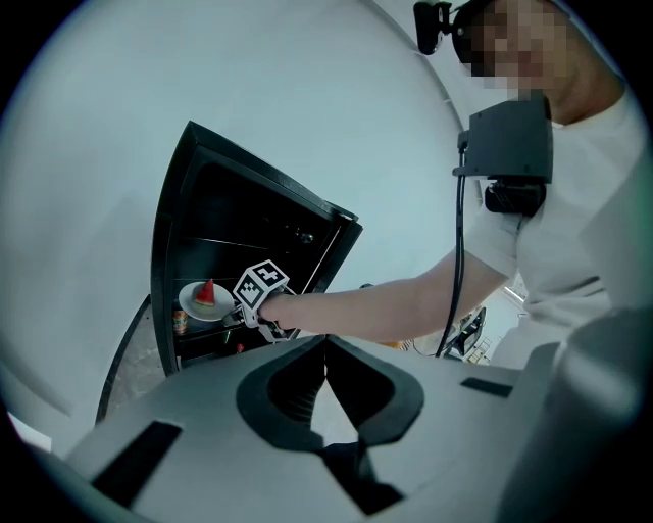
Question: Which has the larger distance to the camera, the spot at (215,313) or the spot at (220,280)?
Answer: the spot at (220,280)

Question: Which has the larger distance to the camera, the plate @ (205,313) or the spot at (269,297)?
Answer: the plate @ (205,313)

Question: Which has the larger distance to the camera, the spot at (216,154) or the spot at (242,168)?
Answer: the spot at (242,168)

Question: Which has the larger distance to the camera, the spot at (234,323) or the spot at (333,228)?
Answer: the spot at (333,228)

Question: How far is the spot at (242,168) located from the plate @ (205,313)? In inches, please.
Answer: around 14.4 in

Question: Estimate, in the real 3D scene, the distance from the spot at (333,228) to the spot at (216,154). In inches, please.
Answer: around 12.2 in

